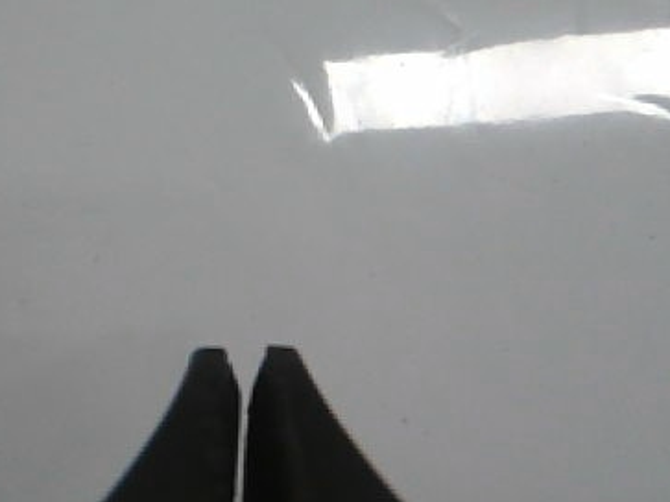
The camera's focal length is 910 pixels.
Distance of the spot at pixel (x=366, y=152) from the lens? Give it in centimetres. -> ~16.9 cm
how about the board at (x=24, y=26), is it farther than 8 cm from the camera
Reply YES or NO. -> YES
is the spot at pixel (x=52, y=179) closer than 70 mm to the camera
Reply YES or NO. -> NO
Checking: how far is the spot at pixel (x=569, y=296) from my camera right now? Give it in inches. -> ~6.6 in
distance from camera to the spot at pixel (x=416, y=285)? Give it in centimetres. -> ~16.5 cm
